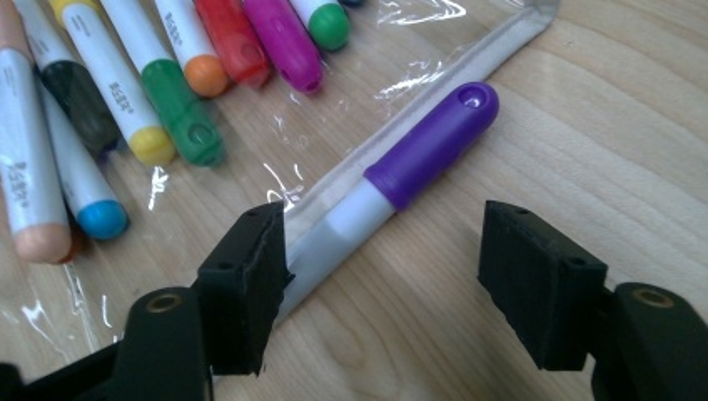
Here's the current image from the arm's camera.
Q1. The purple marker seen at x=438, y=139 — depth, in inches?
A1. The purple marker seen at x=438, y=139 sits about 4.3 in away.

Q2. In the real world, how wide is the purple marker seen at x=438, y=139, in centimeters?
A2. Approximately 1.5 cm.

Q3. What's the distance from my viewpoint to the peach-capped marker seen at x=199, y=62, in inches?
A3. Looks like 5.3 in.

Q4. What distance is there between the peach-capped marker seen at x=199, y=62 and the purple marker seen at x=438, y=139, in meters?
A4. I'd say 0.093 m.

